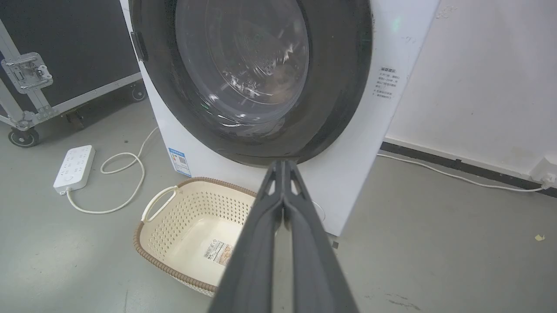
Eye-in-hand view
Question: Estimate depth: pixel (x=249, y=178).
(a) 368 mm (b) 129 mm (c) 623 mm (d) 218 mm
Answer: c

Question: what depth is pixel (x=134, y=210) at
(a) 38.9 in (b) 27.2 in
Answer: b

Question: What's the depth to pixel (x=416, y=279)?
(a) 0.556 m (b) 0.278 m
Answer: a

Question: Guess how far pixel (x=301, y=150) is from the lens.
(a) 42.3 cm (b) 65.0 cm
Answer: a

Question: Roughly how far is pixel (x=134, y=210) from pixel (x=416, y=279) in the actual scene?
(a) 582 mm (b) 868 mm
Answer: b

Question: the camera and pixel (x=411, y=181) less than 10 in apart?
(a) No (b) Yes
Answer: a

